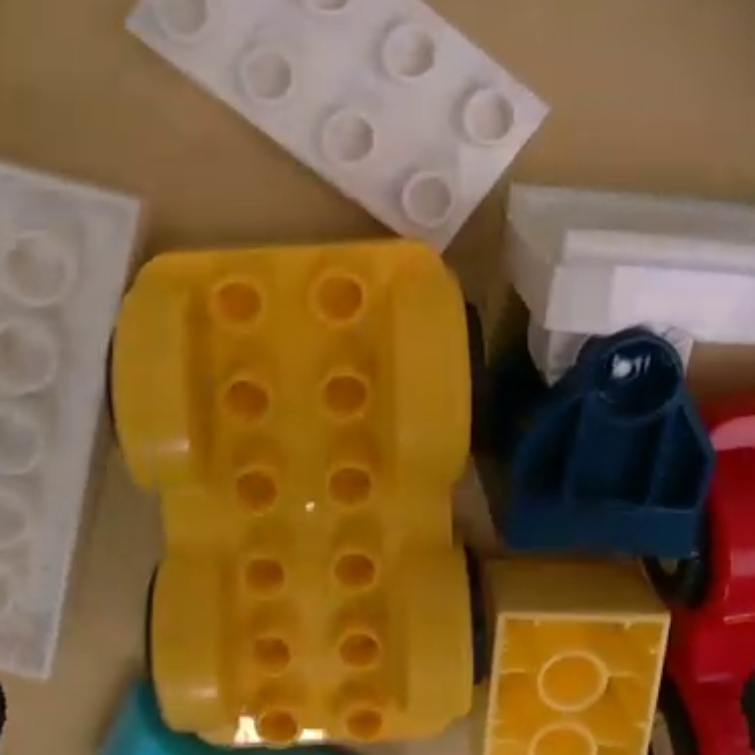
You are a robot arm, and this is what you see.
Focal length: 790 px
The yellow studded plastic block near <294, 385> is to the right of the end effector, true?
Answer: No.
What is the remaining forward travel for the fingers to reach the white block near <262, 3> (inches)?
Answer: 3.1 in.
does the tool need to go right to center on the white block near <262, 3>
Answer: No.
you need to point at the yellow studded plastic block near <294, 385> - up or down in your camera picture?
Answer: Up.
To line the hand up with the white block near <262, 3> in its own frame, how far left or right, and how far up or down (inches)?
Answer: Left: 0.7 in and up: 2.9 in.
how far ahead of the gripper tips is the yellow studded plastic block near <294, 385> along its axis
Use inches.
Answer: 2.1 in.
